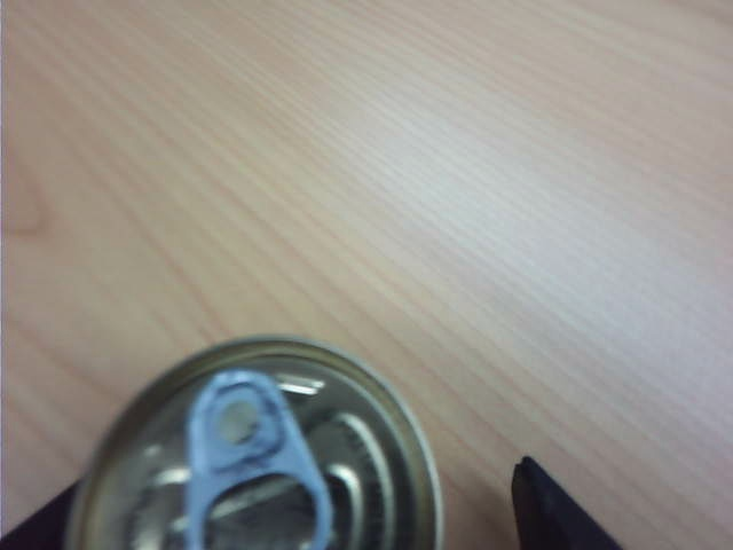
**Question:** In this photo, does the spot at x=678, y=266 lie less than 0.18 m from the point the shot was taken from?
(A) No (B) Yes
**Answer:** B

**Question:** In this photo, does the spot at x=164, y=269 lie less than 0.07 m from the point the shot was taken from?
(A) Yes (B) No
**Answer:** B

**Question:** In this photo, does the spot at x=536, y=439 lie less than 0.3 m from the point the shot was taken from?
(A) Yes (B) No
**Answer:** A

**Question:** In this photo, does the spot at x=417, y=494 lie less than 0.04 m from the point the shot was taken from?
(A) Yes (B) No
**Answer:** B

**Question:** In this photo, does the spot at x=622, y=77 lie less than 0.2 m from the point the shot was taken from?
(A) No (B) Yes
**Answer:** B

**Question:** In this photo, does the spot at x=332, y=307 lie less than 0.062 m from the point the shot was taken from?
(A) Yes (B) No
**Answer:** B

